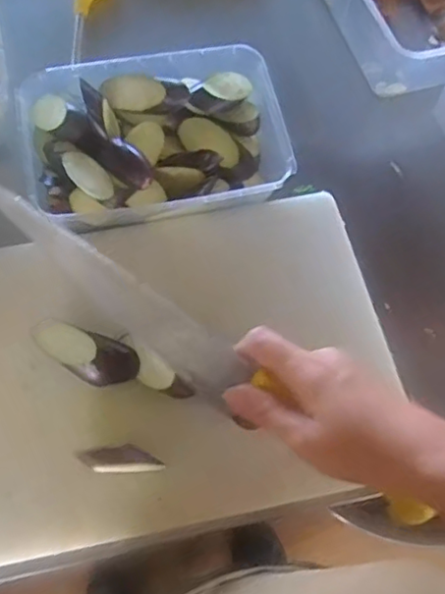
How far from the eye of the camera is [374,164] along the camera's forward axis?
0.617 meters

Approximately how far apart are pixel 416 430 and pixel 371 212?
1.030ft

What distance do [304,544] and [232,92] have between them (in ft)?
3.129

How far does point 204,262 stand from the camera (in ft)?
1.704

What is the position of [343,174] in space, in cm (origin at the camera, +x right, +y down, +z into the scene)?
(11.7, -12.2, 62.6)

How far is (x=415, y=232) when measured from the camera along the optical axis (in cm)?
61.9

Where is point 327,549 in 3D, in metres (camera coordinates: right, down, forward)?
(0.188, 0.469, 1.184)

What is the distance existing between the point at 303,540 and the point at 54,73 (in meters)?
1.015

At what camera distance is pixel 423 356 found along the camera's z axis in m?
0.619

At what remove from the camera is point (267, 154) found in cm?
56.6

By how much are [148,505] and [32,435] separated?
0.102 metres

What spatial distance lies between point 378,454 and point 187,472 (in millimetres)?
165

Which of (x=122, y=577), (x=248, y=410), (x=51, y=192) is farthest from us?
(x=122, y=577)

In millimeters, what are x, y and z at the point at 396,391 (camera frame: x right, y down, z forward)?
(134, 74, 509)

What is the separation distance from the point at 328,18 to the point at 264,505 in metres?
0.503

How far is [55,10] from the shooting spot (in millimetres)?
665

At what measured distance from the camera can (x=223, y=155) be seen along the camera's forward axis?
54.1cm

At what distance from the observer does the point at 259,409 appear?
0.381 metres

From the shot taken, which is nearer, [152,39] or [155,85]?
[155,85]

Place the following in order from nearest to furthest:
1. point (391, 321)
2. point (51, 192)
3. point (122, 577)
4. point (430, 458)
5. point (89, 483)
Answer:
point (430, 458), point (89, 483), point (51, 192), point (391, 321), point (122, 577)

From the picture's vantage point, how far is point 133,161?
0.498 m

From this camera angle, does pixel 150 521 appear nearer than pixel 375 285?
Yes

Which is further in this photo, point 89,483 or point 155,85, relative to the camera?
point 155,85
